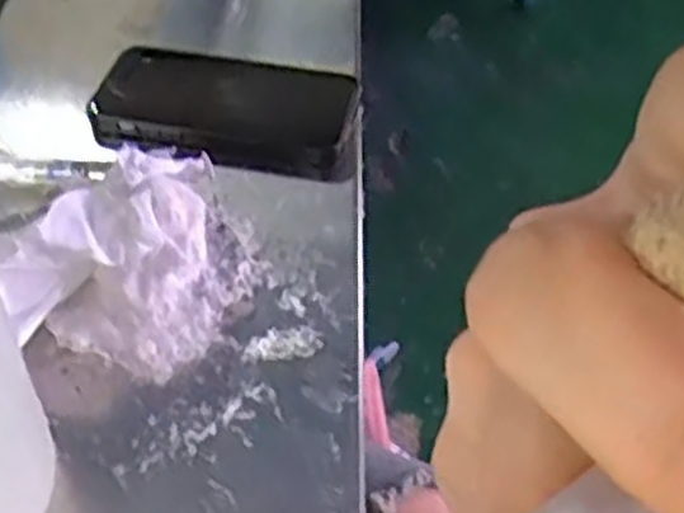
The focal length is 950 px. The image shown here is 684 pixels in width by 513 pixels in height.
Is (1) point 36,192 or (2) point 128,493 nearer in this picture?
(2) point 128,493

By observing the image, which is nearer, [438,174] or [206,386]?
[206,386]

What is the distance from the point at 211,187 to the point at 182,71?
4.19 inches

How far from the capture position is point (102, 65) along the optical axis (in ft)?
1.898

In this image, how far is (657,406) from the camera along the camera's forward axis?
91 mm

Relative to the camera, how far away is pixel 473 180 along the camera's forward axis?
4.945 ft

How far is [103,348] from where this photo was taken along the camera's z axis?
42.2 cm

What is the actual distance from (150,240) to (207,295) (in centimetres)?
4.2

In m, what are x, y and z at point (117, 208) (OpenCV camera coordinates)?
(-0.097, -0.021, 0.410)

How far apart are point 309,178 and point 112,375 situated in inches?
6.59

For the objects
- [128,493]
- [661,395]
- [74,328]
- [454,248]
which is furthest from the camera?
[454,248]

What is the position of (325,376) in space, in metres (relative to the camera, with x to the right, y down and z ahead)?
(-0.007, 0.053, 0.420)

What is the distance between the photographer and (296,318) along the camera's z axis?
44.4cm

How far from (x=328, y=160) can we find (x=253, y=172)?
41 millimetres

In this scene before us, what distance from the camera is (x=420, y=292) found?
4.667 ft

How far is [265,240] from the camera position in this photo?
0.479 m

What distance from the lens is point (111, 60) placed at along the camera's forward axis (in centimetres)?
58.2

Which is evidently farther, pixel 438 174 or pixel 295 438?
pixel 438 174

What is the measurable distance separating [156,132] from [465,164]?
104.2 cm

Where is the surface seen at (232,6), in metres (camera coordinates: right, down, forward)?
(-0.072, -0.164, 0.627)

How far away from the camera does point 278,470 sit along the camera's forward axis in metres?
0.389

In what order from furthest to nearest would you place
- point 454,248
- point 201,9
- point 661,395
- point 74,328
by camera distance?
1. point 454,248
2. point 201,9
3. point 74,328
4. point 661,395

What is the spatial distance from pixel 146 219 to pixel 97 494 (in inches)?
4.61
